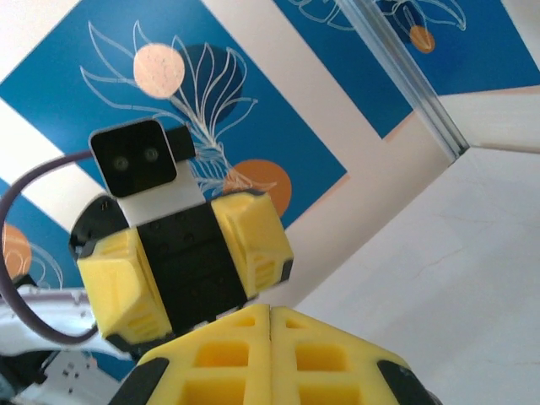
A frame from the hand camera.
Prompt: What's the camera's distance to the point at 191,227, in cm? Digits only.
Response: 19.7

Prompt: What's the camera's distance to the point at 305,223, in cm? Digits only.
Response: 77.8

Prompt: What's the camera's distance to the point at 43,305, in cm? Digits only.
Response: 34.5

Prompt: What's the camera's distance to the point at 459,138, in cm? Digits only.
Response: 75.9

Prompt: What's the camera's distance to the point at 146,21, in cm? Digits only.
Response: 64.0

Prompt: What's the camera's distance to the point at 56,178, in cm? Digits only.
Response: 68.0

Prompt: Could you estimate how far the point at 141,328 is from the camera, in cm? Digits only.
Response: 13.8

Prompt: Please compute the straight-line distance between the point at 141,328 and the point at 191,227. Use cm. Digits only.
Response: 7.0

